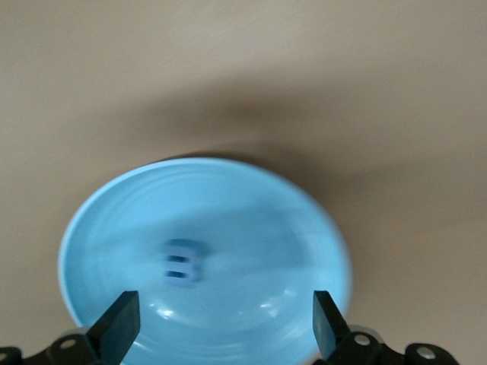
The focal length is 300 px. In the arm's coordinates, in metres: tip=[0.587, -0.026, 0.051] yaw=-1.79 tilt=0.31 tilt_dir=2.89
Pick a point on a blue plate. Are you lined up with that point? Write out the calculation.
Blue plate: pixel (225, 249)
Going straight down, the gripper lands at: (231, 244)
Error right in the picture ≈ -0.005 m
Error up in the picture ≈ -0.004 m
Picture right, in the arm's axes = (cos(yaw), sin(yaw)) = (cos(-1.79), sin(-1.79)) = (-0.217, -0.976)
Picture up, in the arm's axes = (-sin(yaw), cos(yaw)) = (0.976, -0.217)
Move = error right × picture right + error up × picture up = -0.005 × (-0.217, -0.976) + (-0.004) × (0.976, -0.217) = (-0.003, 0.006) m
Target = tip + move = (0.587, -0.026) + (-0.003, 0.006) = (0.584, -0.020) m
Length of the move = √((-0.003)² + 0.006²) = 0.007 m
Lined up (within 0.02 m)? 0.007 < 0.02, so yes
